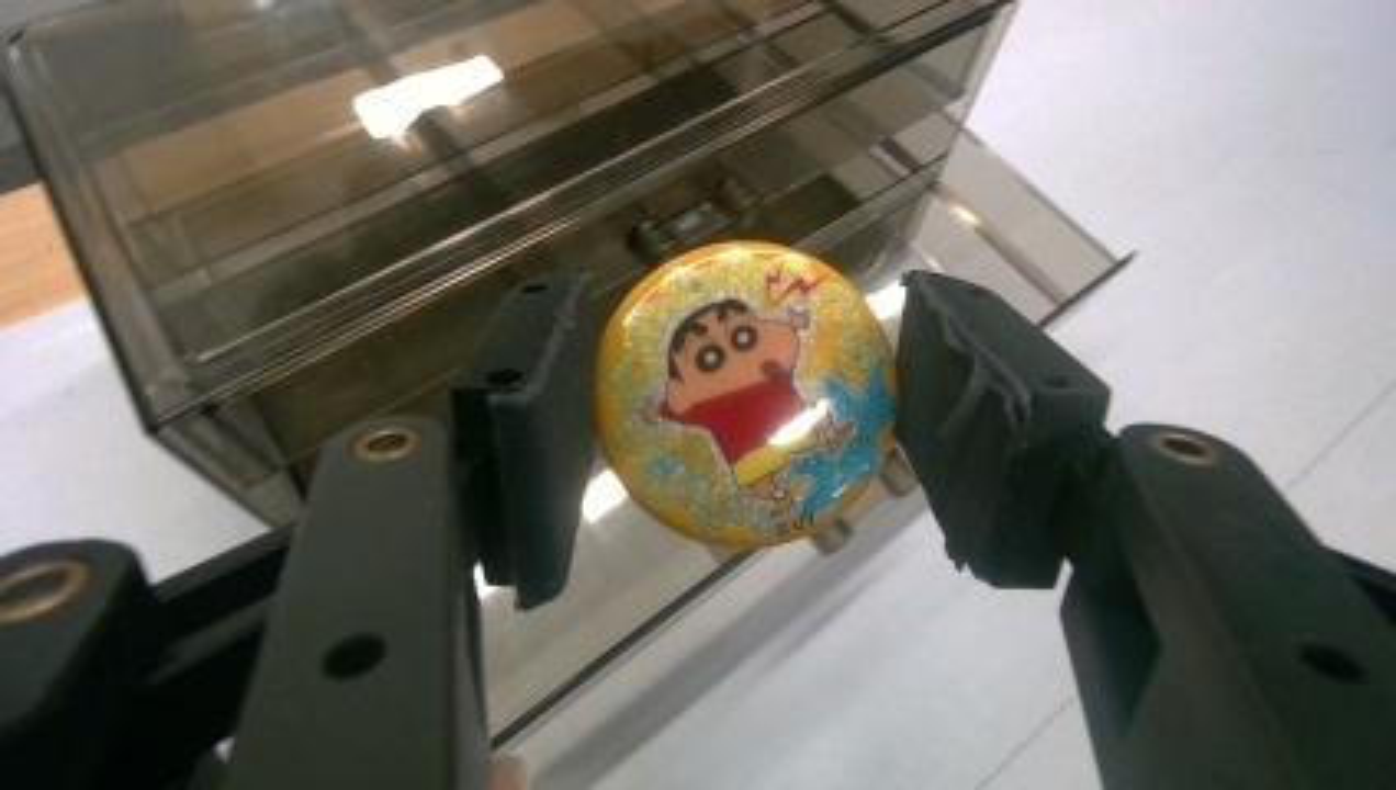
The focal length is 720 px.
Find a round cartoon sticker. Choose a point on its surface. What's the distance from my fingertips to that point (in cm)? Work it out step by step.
Where the fingertips would meet: at (729, 364), depth ≈ 10.8 cm
Round cartoon sticker: at (742, 363), depth ≈ 9.3 cm
Ahead = object depth - fingertip depth = 9.3 - 10.8 = -1.5 cm
Right of the fingertips ≈ 0.1 cm
Down from the fingertips ≈ 0.1 cm
Distance = √(ahead² + right² + down²) = √((-1.5)² + 0.1² + 0.1²) = 1.5 cm
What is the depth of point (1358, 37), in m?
0.383
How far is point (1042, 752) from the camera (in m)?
0.197
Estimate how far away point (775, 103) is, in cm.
16.9
